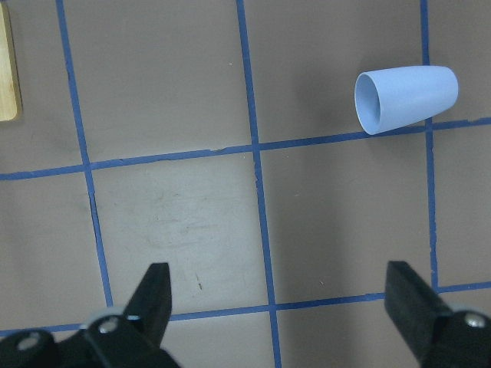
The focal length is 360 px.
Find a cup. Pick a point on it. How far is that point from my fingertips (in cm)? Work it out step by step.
Where the fingertips would meet: pixel (277, 269), depth: about 15.9 cm
Cup: pixel (396, 97), depth: about 41.7 cm
Ahead = object depth - fingertip depth = 41.7 - 15.9 = 25.8 cm
Right of the fingertips: about 15.6 cm
Down from the fingertips: about -13.7 cm
Straight-line distance = sqrt(ahead^2 + right^2 + down^2) = sqrt(25.8^2 + 15.6^2 + (-13.7)^2) = 33.1 cm
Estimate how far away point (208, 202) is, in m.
0.51
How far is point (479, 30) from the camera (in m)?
0.48
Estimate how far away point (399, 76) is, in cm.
42.5
